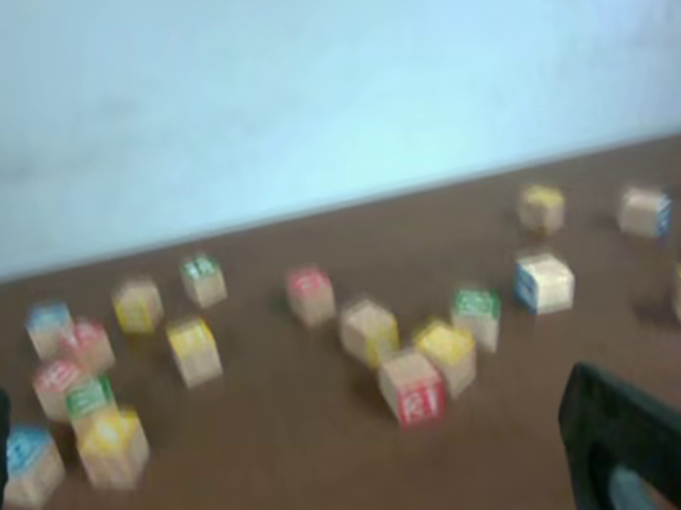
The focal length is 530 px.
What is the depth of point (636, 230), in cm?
50.5
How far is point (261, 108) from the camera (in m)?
0.603
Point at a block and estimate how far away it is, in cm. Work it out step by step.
Location: (367, 320)
Edge pixels: (348, 351), (388, 311)
Size in the image = √((388 - 348)² + (351 - 311)²) = 57 px
Real size ≈ 4.4 cm
Depth = focal length · real size / size in the image = 530 · 4.4 / 57 = 40.9 cm
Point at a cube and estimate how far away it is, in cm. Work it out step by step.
Location: (409, 378)
Edge pixels: (396, 355), (428, 419)
Size in the image = √((428 - 396)² + (419 - 355)²) = 72 px
Real size ≈ 4.5 cm
Depth = focal length · real size / size in the image = 530 · 4.5 / 72 = 33.1 cm
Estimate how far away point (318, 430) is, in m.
0.351
